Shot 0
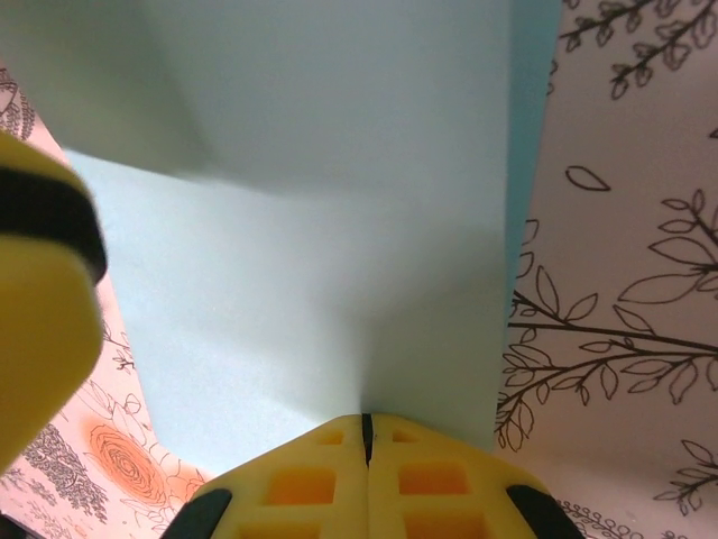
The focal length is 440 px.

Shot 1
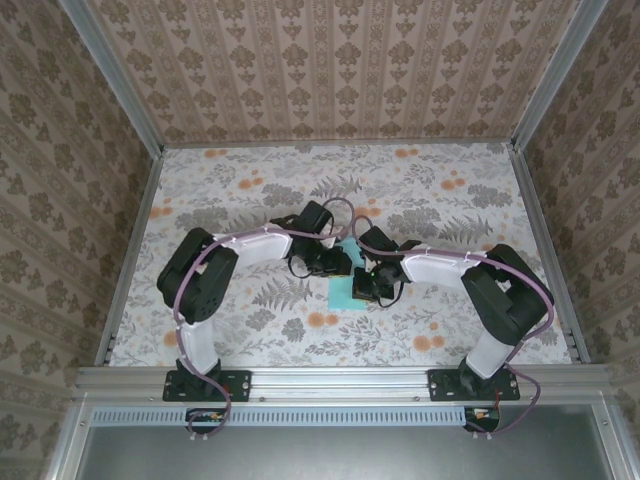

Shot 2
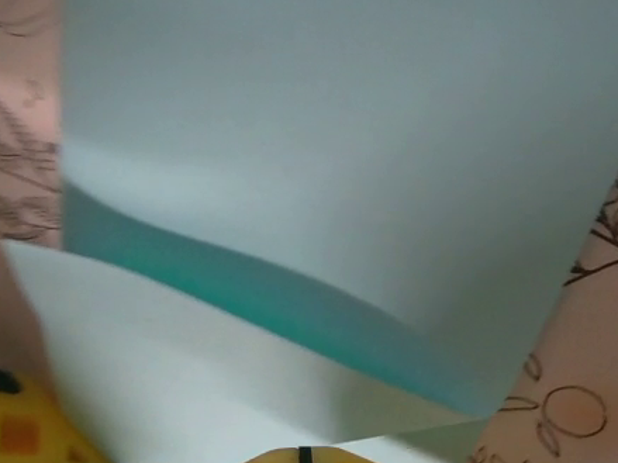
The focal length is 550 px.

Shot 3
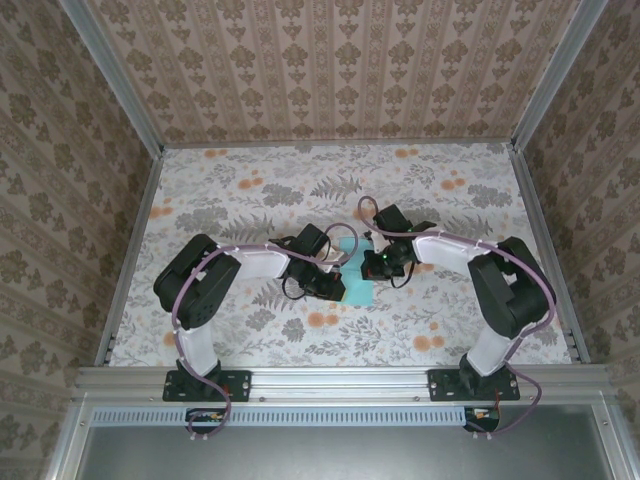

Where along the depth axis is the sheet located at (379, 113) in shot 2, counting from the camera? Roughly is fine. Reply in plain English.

Measured from the camera, the sheet located at (379, 113) in shot 2 is 9 centimeters away.

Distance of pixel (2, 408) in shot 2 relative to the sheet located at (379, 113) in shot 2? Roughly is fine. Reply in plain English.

The segment joining the sheet located at (379, 113) in shot 2 and pixel (2, 408) in shot 2 has a length of 11 centimeters.

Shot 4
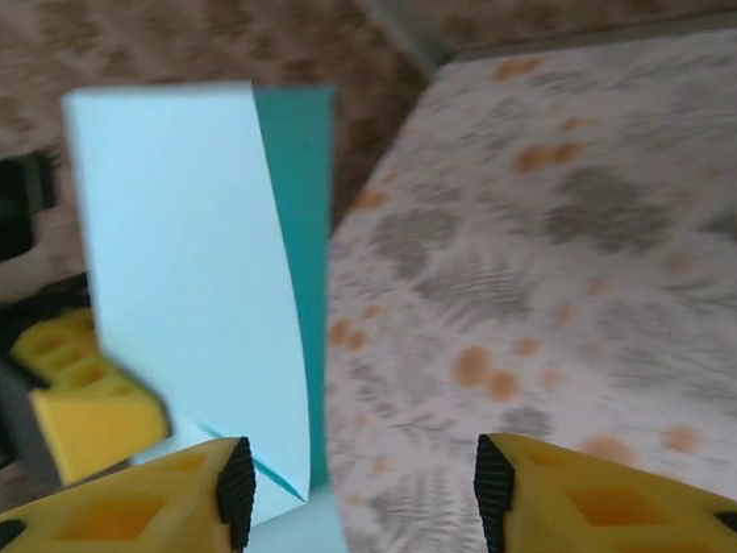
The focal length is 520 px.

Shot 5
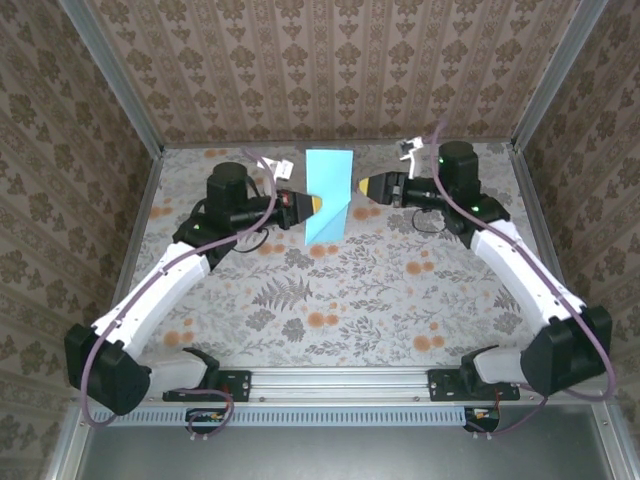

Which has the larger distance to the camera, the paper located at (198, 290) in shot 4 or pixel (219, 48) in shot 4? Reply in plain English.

Out of the paper located at (198, 290) in shot 4 and pixel (219, 48) in shot 4, the one further from the camera is pixel (219, 48) in shot 4.

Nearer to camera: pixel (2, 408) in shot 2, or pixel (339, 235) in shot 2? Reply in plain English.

Of the two, pixel (2, 408) in shot 2 and pixel (339, 235) in shot 2, the one nearest the camera is pixel (339, 235) in shot 2.

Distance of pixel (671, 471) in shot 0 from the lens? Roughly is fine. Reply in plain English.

Pixel (671, 471) in shot 0 has a depth from the camera of 7 centimeters.

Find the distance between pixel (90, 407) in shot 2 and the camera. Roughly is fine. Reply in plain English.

The distance between the camera and pixel (90, 407) in shot 2 comes out to 14 centimeters.

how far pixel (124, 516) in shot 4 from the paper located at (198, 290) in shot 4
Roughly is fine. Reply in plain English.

The actual distance between pixel (124, 516) in shot 4 and the paper located at (198, 290) in shot 4 is close to 7 centimeters.

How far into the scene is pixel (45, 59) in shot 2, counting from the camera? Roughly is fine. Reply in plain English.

By my estimate, pixel (45, 59) in shot 2 is 11 centimeters from the camera.

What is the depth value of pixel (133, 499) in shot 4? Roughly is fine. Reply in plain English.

Pixel (133, 499) in shot 4 sits 7 centimeters from the camera.

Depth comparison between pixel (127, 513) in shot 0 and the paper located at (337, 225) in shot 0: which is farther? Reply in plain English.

Depth comparison of pixel (127, 513) in shot 0 and the paper located at (337, 225) in shot 0: the farther is pixel (127, 513) in shot 0.

